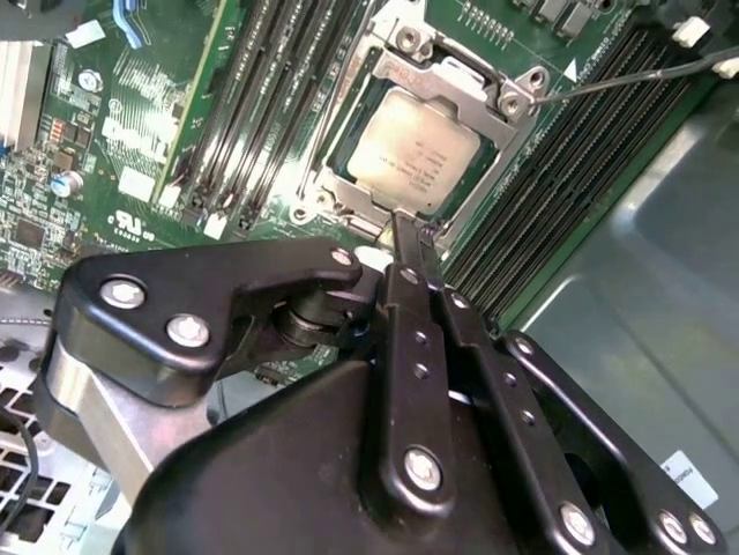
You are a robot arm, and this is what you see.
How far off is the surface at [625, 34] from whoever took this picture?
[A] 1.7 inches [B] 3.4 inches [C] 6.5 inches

[C] 6.5 inches

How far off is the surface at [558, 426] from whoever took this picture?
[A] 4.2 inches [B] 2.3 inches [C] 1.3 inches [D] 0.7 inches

[A] 4.2 inches

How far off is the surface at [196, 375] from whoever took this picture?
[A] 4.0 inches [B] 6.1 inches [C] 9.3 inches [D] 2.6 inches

[D] 2.6 inches

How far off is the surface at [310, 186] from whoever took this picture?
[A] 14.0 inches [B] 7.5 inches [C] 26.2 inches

[B] 7.5 inches

